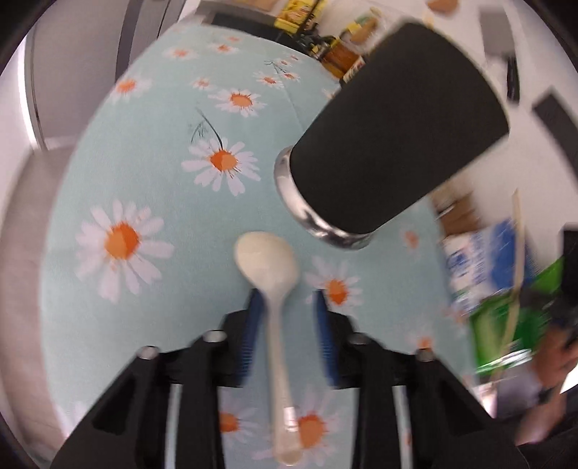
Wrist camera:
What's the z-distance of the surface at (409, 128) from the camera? The camera is 9.6 centimetres from the surface at (409, 128).
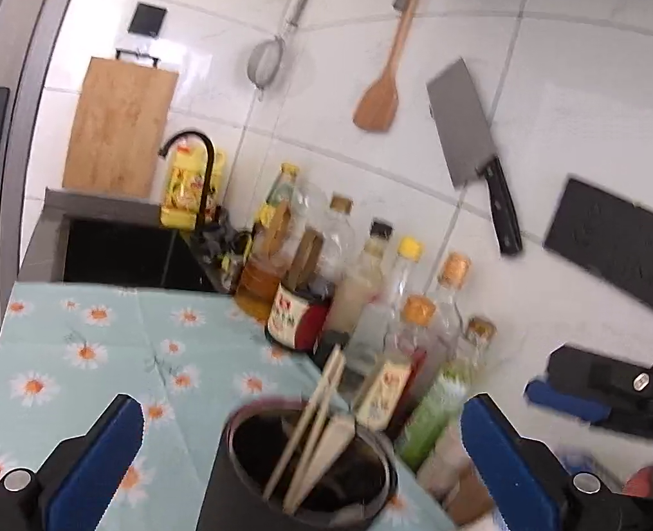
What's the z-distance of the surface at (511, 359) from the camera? The camera is 42.1 centimetres from the surface at (511, 359).
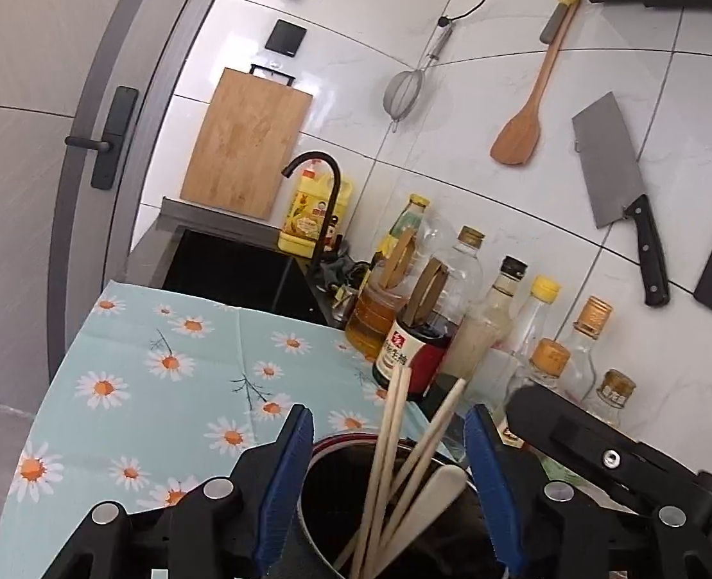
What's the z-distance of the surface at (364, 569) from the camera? The camera is 15.3 centimetres from the surface at (364, 569).
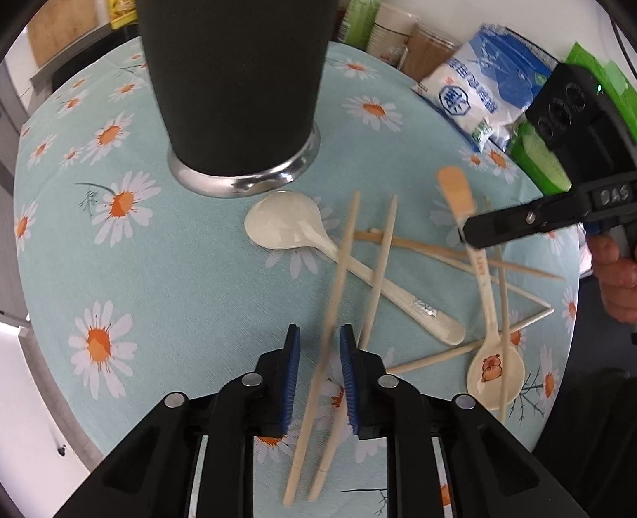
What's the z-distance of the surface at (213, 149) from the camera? The camera is 12.6 centimetres from the surface at (213, 149).
